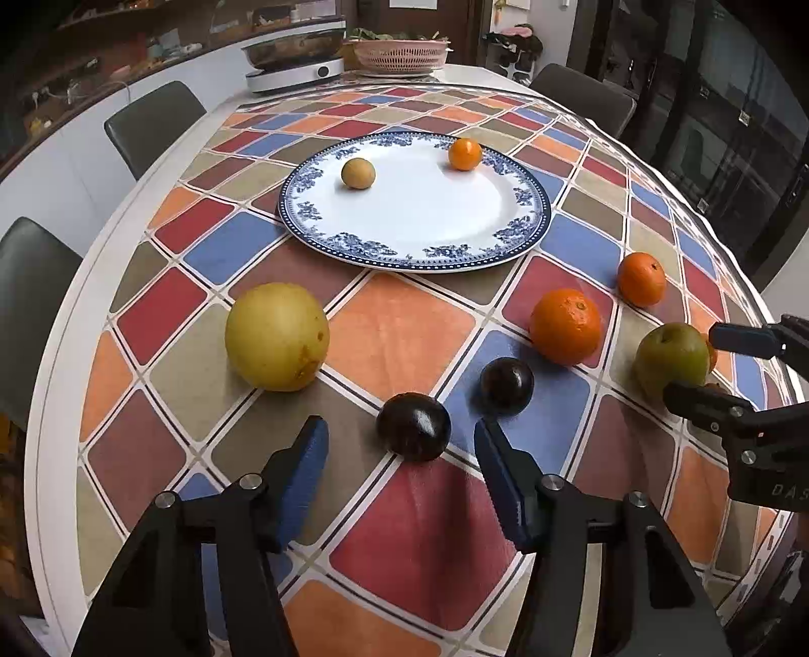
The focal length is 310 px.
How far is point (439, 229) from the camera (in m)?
0.202
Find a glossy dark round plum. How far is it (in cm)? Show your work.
Location: (413, 426)
Endpoints: (383, 405), (446, 447)
Span in the image = sqrt((446 - 383)^2 + (447 - 405)^2) = 76 px
Physical span: about 3.0 cm
Depth = focal length * physical span / span in the image = 310 * 3.0 / 76 = 12.2 cm
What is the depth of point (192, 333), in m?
0.160
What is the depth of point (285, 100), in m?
0.444
